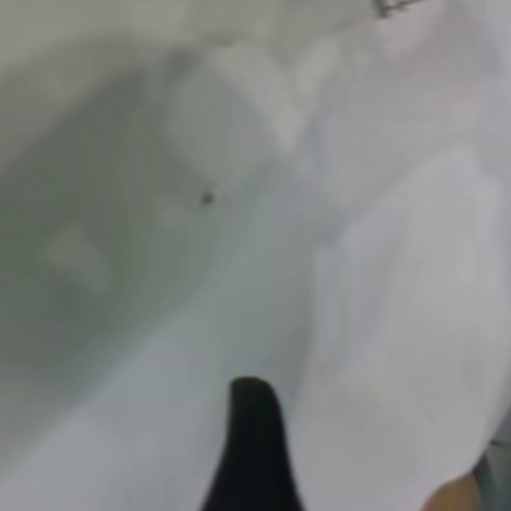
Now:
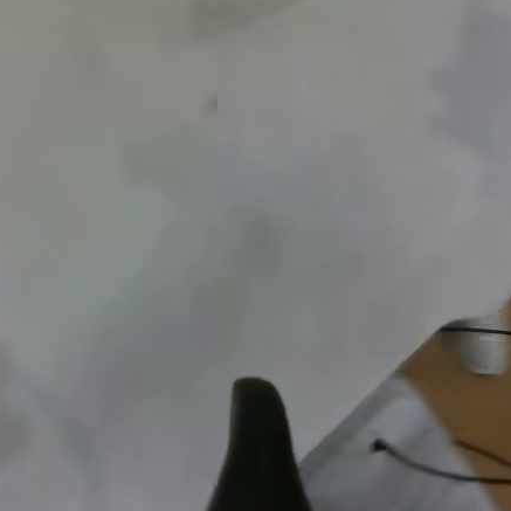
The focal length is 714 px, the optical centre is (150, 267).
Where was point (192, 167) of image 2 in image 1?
[173, 298]
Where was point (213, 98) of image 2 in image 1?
[208, 183]
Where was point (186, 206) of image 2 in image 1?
[161, 364]
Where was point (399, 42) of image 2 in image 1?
[419, 111]
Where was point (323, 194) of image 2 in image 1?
[331, 329]
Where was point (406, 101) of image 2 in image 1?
[421, 192]
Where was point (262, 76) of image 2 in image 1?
[272, 150]
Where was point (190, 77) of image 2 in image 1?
[178, 146]
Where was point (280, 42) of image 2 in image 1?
[295, 98]
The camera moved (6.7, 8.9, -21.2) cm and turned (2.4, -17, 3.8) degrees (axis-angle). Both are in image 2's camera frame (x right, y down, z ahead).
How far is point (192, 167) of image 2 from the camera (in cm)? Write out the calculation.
In image 1: (173, 298)
Lens distortion: small
Without the rotation = (173, 298) rotated by (-2.4, 17, -3.8) degrees = (397, 322)
Shift in x = 397 - 192 = 205 px
Pixels from centre = 397 - 150 = 247 px
Depth = (focal length * move right - pixels from centre * move ahead) / shift = (714 * 6.7 - 247 * (-21.2)) / 205 = (4783.8 - (-5236.4)) / 205 = 10020.2 / 205 = 48.9 cm
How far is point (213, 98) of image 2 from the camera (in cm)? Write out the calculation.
In image 1: (208, 183)
Lens distortion: small
Without the rotation = (208, 183) rotated by (-2.4, 17, -3.8) degrees = (427, 197)
Shift in x = 427 - 213 = 214 px
Pixels from centre = 427 - 150 = 277 px
Depth = (focal length * move right - pixels from centre * move ahead) / shift = (714 * 6.7 - 277 * (-21.2)) / 214 = (4783.8 - (-5872.4)) / 214 = 10656.2 / 214 = 49.8 cm
